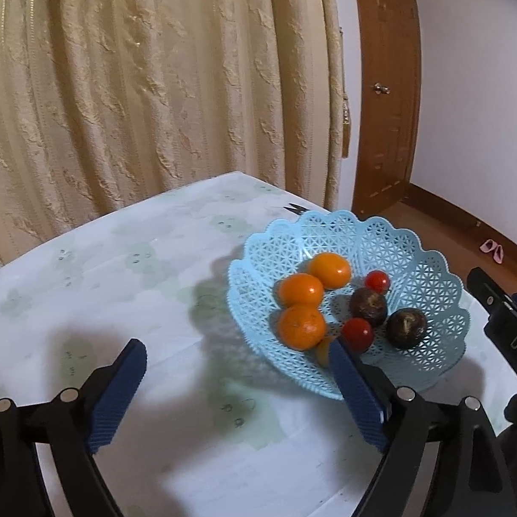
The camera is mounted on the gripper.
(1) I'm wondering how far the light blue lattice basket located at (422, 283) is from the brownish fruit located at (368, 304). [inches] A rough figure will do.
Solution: 3 inches
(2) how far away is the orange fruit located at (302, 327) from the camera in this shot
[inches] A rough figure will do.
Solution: 8 inches
